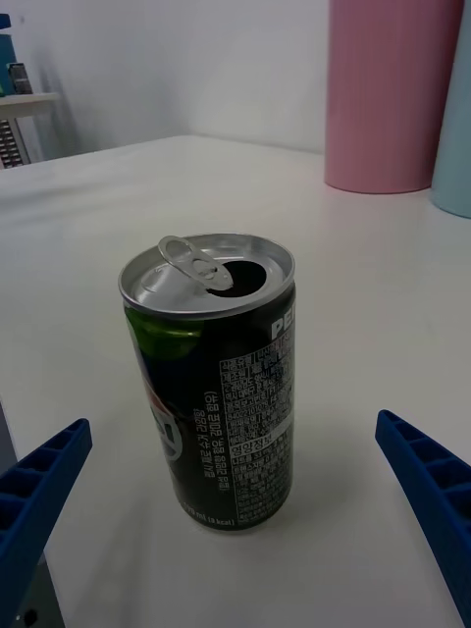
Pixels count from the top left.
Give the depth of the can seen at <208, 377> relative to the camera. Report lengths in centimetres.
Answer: 10.4 centimetres
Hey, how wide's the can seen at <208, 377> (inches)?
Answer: 1.9 inches
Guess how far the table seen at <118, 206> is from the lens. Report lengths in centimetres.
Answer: 53.5 centimetres
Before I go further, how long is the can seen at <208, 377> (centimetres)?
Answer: 11.0 centimetres
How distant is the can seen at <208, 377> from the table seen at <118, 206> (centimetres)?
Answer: 48.7 centimetres
